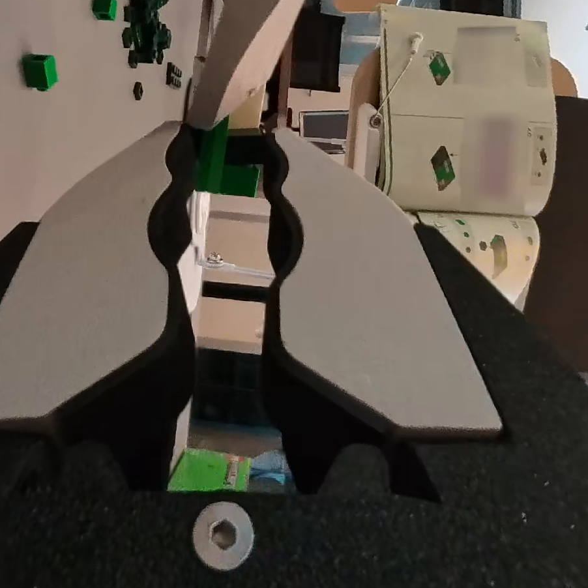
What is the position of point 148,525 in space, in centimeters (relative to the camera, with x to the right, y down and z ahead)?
(-1.5, 2.1, 5.5)

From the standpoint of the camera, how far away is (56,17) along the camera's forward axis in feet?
0.556

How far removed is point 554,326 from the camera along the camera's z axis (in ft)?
1.956

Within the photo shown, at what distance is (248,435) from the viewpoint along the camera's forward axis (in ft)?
13.673

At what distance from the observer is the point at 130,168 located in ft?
0.332

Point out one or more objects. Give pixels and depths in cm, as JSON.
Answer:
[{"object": "green assembly", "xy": [223, 170], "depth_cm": 12.8}]

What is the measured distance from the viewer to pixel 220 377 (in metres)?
4.178

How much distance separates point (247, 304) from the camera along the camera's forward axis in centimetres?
399.2

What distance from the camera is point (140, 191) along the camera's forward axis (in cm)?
9.6

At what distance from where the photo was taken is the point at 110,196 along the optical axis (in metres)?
0.095

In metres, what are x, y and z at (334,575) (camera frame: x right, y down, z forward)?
(0.003, 0.024, 0.055)
